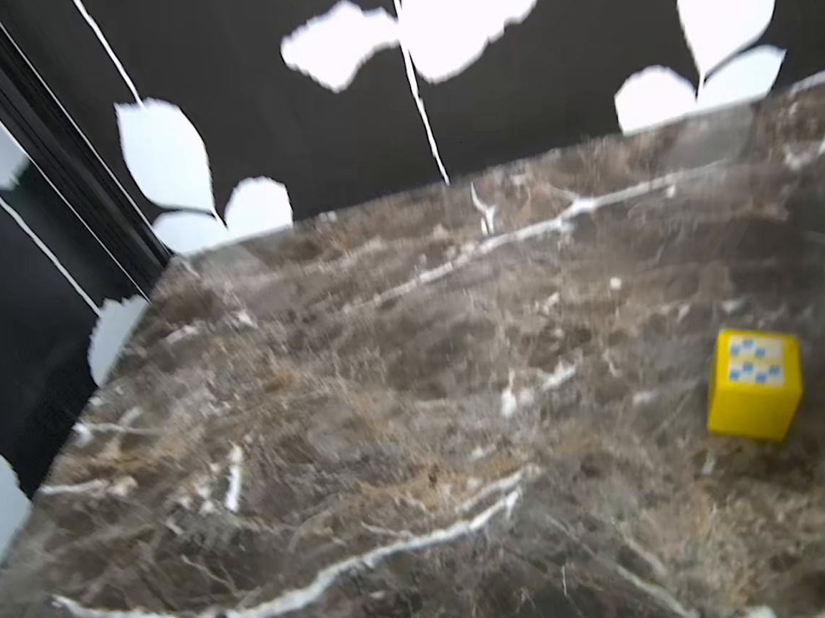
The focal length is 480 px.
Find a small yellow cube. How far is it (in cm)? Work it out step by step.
Position in the image: (757, 376)
Edges: (751, 437), (762, 333)
Size in pixels = sqrt((762 - 751)^2 + (437 - 333)^2) = 105 px
True size: about 4.0 cm
Distance from the camera = focal length * true size / size in pixels = 480 * 4.0 / 105 = 18.3 cm
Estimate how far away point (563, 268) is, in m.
0.303
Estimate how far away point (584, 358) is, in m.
0.251
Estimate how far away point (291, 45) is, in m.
0.371
